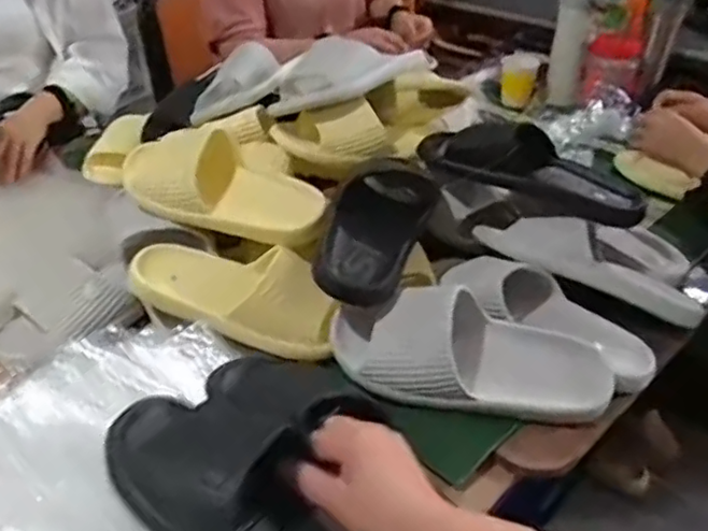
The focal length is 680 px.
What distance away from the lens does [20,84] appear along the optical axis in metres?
1.257

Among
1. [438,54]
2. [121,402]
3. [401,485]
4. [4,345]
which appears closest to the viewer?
[401,485]

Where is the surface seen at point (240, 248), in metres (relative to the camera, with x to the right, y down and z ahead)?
(-0.135, -0.020, 0.808)

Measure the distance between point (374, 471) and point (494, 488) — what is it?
0.188 m

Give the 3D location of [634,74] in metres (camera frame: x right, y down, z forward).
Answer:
(0.580, -0.395, 1.409)

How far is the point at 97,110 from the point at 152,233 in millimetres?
625

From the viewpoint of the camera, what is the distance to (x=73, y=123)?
1.273m

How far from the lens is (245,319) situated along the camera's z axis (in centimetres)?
69.6

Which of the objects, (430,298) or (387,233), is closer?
(430,298)

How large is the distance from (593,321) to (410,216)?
25.3cm

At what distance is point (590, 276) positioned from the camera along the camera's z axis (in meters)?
0.782

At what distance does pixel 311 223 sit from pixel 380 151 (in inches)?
7.33

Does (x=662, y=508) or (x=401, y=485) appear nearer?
(x=401, y=485)

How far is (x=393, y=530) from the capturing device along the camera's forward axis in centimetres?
46.5

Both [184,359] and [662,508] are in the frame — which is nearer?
[184,359]

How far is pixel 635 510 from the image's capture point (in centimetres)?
155.9

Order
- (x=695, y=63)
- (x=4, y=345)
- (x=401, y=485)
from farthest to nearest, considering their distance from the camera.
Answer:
(x=695, y=63)
(x=4, y=345)
(x=401, y=485)

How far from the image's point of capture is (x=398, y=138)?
3.233 ft

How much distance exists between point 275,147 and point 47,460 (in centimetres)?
44.9

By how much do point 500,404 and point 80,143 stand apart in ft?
3.251

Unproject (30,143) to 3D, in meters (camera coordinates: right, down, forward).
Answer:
(-0.535, -0.202, 1.127)

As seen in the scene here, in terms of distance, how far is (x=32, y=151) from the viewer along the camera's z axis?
3.685ft

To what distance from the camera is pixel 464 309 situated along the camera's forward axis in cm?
65.0
